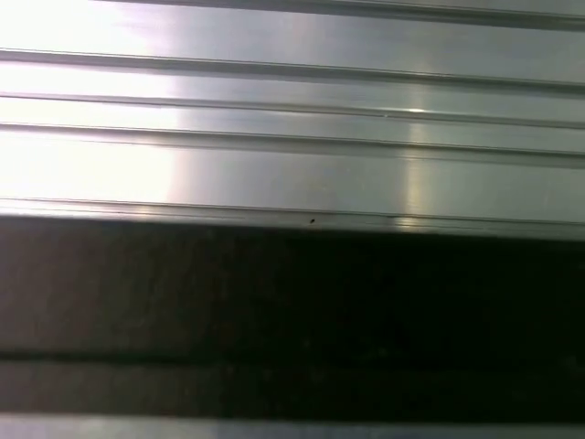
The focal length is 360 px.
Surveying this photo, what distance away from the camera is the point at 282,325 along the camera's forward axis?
0.194 meters

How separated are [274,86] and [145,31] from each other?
7.4cm

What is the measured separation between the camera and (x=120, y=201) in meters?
0.201

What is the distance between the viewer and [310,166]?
20.3 cm

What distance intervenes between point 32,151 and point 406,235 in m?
0.211

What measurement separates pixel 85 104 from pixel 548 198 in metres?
0.264

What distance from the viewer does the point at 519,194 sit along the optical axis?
0.209 meters

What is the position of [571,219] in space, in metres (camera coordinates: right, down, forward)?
(0.164, -0.003, 0.209)

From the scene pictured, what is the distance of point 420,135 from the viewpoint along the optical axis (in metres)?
0.199

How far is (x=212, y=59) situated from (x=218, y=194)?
0.234ft

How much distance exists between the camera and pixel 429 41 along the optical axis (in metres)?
0.197

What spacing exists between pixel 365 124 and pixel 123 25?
0.139m

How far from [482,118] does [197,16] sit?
0.540 ft

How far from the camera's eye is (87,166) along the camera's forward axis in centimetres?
19.8

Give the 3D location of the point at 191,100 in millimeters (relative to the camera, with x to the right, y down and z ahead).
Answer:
(-53, -66, 190)

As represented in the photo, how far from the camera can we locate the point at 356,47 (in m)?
0.195

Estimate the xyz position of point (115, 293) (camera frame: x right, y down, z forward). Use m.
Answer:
(-0.095, 0.037, 0.195)

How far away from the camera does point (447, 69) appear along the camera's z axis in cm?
19.7
